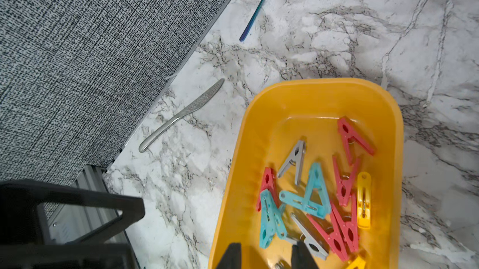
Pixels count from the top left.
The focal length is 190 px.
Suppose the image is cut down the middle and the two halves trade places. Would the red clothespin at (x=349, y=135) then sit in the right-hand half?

no

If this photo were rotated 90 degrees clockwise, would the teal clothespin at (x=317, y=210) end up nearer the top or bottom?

bottom

